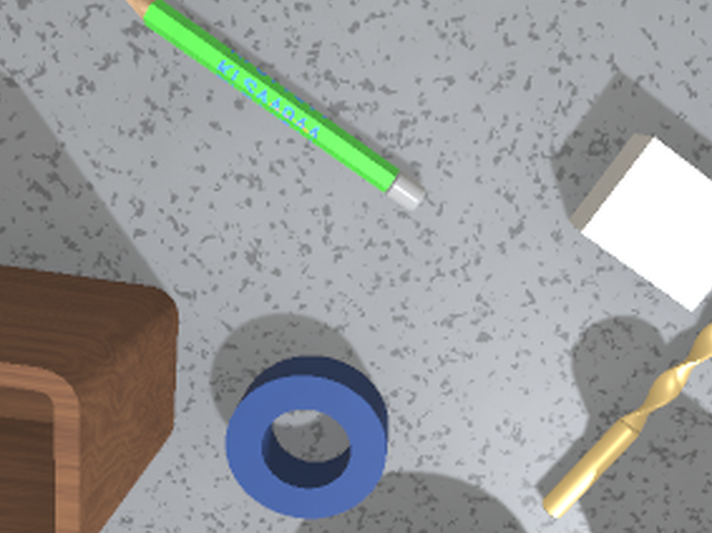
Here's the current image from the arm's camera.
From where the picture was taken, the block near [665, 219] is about 21.2 cm away.
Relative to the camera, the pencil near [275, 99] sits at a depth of 22.8 cm.
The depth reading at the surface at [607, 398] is 25.1 cm.
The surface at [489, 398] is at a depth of 25.5 cm.
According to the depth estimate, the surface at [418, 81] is 23.0 cm from the camera.
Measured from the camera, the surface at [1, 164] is 25.1 cm away.
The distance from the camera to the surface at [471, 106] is 23.0 cm.
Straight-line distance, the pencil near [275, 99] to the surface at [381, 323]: 8.5 cm.
